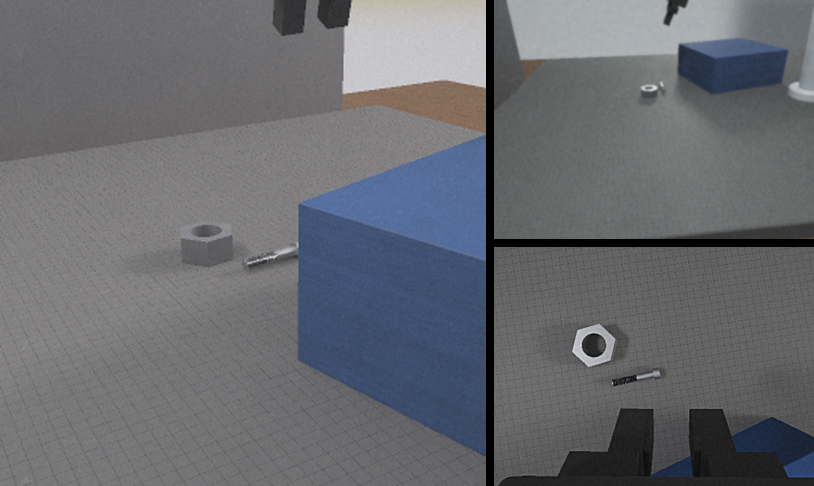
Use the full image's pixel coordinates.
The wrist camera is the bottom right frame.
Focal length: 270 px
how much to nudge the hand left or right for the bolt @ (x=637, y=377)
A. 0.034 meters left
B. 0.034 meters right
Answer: A. 0.034 meters left
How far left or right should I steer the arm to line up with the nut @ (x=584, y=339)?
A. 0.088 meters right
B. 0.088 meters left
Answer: B. 0.088 meters left
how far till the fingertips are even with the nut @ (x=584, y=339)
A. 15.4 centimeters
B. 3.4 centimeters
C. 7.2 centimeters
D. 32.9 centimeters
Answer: A. 15.4 centimeters
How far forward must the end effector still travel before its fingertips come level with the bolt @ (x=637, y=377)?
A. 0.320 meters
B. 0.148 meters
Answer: B. 0.148 meters
